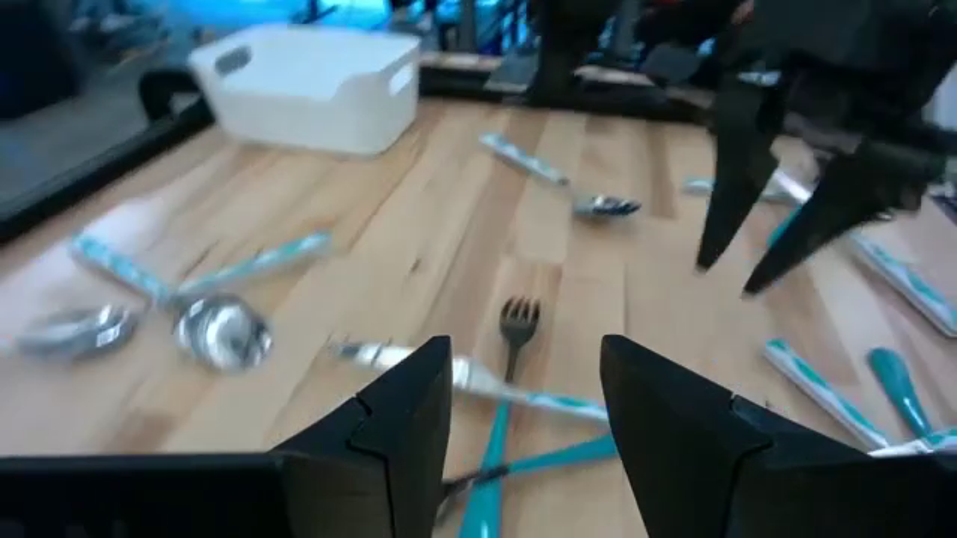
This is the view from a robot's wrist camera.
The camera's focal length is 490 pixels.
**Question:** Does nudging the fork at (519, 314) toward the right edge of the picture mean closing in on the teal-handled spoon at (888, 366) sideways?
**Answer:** yes

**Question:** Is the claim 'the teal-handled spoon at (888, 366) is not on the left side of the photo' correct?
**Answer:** yes

